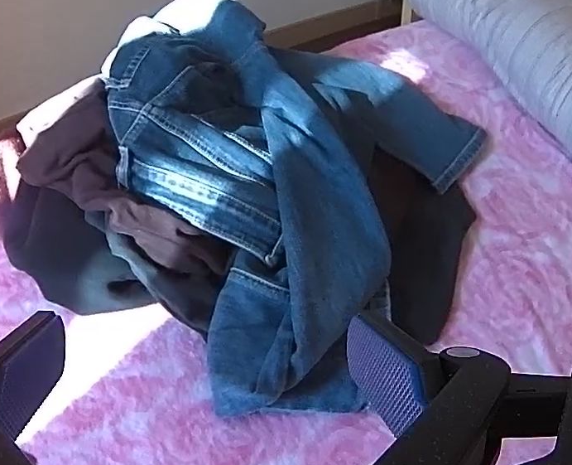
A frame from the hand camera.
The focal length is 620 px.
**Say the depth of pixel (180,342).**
22.8 inches.

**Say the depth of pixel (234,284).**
22.0 inches.

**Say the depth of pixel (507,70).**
33.4 inches.

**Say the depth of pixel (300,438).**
20.2 inches.

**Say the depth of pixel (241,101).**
27.4 inches.

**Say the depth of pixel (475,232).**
27.9 inches.

